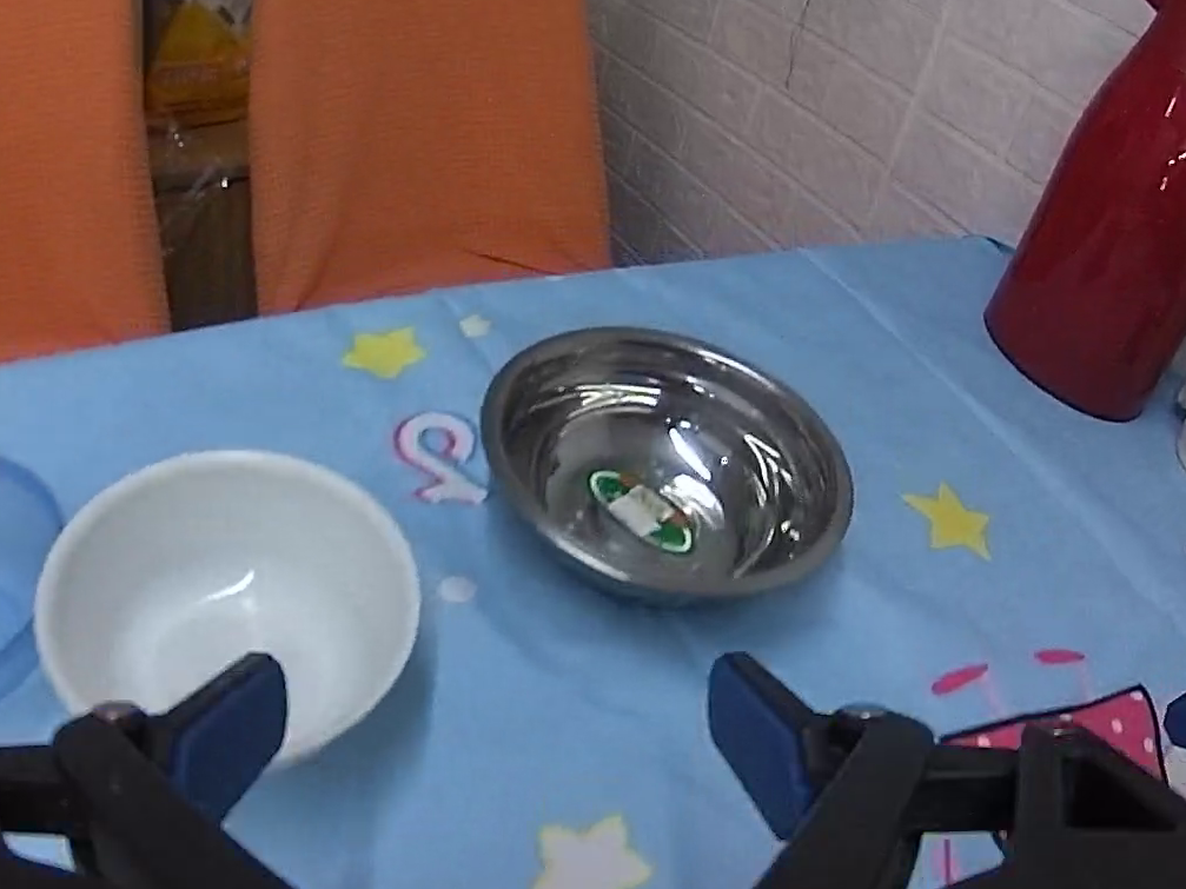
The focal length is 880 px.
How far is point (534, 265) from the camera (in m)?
0.955
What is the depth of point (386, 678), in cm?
23.3
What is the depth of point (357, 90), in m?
0.780
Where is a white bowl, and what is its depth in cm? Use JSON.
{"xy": [203, 562], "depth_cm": 28.6}
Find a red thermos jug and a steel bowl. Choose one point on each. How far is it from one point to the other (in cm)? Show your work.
Red thermos jug: at (1139, 221), depth ≈ 42.9 cm
Steel bowl: at (674, 471), depth ≈ 37.4 cm
Gap across the image ≈ 34.1 cm
Depth gap = 42.9 − 37.4 = 5.5 cm
Total distance = √(gap across the image² + depth gap²) = √(34.1² + 5.5²) = 34.5 cm
